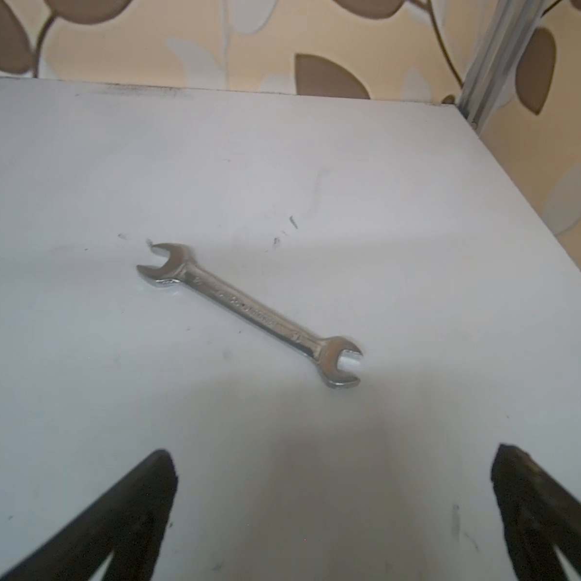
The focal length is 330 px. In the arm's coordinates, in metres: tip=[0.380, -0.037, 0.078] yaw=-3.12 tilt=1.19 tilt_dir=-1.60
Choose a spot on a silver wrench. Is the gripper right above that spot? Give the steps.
Silver wrench: pixel (249, 311)
Where the gripper would land: (307, 513)
Offset right in the image ≈ -0.039 m
Offset up in the image ≈ 0.090 m
Image right, in the arm's axes = (cos(yaw), sin(yaw)) = (cos(-3.12), sin(-3.12)) = (-1.000, -0.022)
Image up, in the arm's axes = (-sin(yaw), cos(yaw)) = (0.022, -1.000)
Move = offset right * image right + offset up * image up = -0.039 * (-1.000, -0.022) + 0.090 * (0.022, -1.000) = (0.041, -0.089) m
Target = tip + move = (0.380, -0.037) + (0.041, -0.089) = (0.421, -0.126) m
Length of the move = sqrt(0.041^2 + (-0.089)^2) = 0.098 m
Lined up (within 0.02 m)? 0.098 >= 0.02, so no
